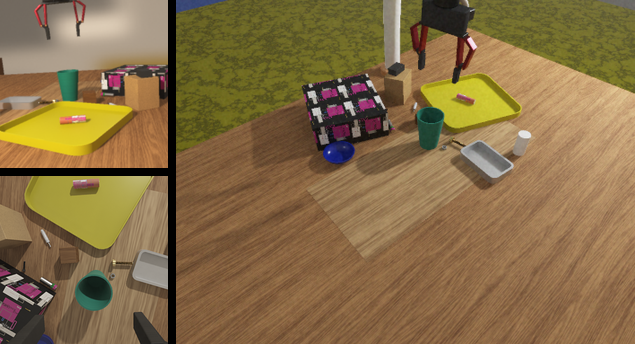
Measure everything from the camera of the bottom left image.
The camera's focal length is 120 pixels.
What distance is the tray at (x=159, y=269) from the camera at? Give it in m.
roughly 0.300 meters

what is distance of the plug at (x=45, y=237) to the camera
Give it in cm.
roughly 33.2 centimeters

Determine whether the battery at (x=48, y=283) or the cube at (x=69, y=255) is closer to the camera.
the cube

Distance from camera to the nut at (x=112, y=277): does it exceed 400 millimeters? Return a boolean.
false

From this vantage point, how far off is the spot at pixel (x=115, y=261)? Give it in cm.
roughly 31.8 centimeters

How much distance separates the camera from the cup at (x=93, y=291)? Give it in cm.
roughly 30.7 centimeters

